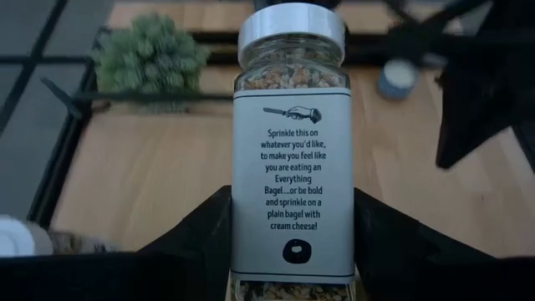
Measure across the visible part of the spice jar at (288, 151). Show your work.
Physical size ~ 4.1 cm
Endpoints: (232, 151), (352, 151)
Size in the image = 352 - 232 = 120 px
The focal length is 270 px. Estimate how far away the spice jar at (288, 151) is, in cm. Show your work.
Distance = focal length * physical size / size in the image = 270 * 4.1 / 120 = 9.2 cm
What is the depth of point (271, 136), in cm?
9.3
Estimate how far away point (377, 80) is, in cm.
49.7
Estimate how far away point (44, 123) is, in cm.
136.6
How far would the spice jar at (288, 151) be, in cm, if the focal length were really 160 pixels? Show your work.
Distance = focal length * physical size / size in the image = 160 * 4.1 / 120 = 5.5 cm
